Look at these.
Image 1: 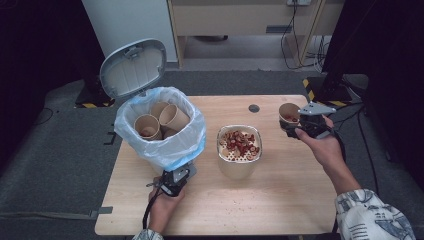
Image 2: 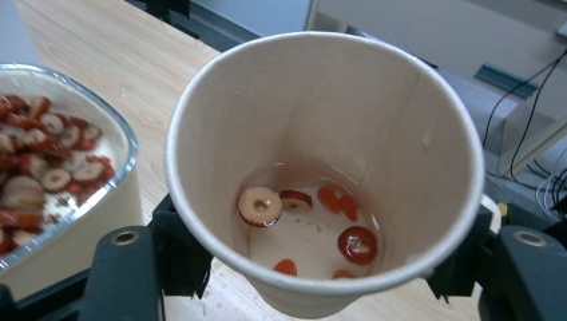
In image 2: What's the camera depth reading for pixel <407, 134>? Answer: The z-distance from the camera to pixel <407, 134> is 94 millimeters.
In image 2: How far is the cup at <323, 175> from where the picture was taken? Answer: The camera sees the cup at <323, 175> at a depth of 159 millimeters.
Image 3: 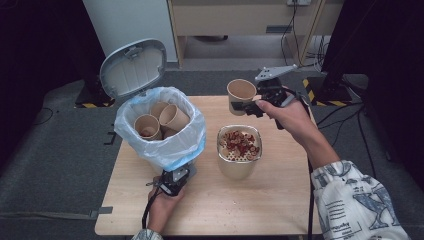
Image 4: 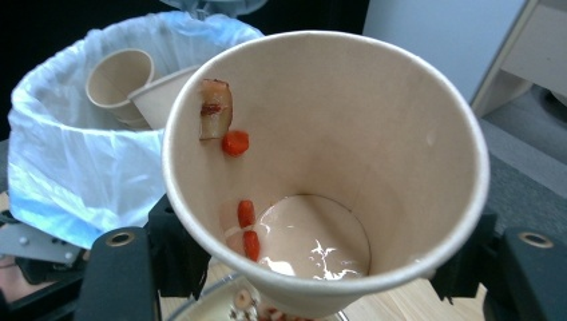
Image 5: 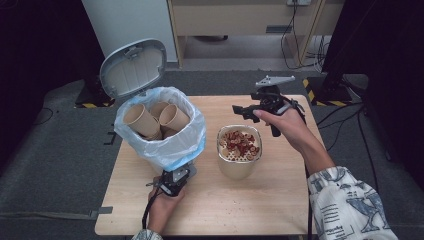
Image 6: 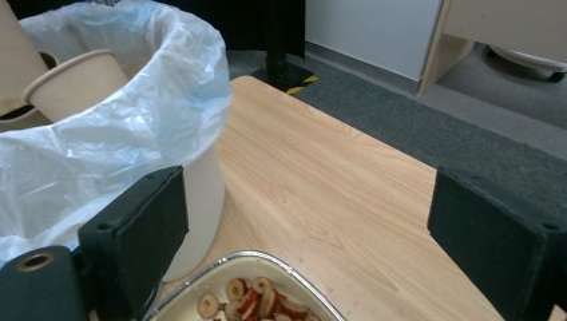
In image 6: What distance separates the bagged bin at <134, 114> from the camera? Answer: The estimated depth of the bagged bin at <134, 114> from the camera is 180 millimeters.
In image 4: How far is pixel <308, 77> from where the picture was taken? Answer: In camera coordinates, pixel <308, 77> has a depth of 105 millimeters.
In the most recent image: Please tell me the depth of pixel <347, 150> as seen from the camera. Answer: The camera's distance to pixel <347, 150> comes out to 463 millimeters.
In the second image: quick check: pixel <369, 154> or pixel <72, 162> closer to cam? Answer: Looking at pixel <369, 154> and pixel <72, 162>, the camera sits closer to pixel <369, 154>.
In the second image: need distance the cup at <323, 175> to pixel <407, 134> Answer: A straight line from the cup at <323, 175> to pixel <407, 134> would be 70 millimeters long.
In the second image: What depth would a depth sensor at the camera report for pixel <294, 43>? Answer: The depth of pixel <294, 43> is 93 millimeters.
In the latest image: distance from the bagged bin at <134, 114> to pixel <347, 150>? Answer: The vector from the bagged bin at <134, 114> to pixel <347, 150> has a length of 344 millimeters.
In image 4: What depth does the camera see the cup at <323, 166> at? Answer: Measured from the camera, the cup at <323, 166> is 158 millimeters away.
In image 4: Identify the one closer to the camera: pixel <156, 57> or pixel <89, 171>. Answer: In the depth comparison of pixel <156, 57> and pixel <89, 171>, the closer one is pixel <89, 171>.
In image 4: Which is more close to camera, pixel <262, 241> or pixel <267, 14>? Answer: Looking at pixel <262, 241> and pixel <267, 14>, what sits nearer the lens is pixel <262, 241>.
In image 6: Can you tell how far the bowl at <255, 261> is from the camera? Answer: The distance from the camera to the bowl at <255, 261> is 218 millimeters.
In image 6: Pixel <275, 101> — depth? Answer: Looking through the camera, pixel <275, 101> is about 574 millimeters away.
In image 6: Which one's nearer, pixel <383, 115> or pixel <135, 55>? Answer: Weighing pixel <383, 115> against pixel <135, 55> for camera distance, the nearer is pixel <135, 55>.
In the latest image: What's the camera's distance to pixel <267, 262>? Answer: The range from the camera to pixel <267, 262> is 216 millimeters.
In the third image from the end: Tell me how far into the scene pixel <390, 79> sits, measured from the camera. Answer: Measured from the camera, pixel <390, 79> is 91 millimeters away.
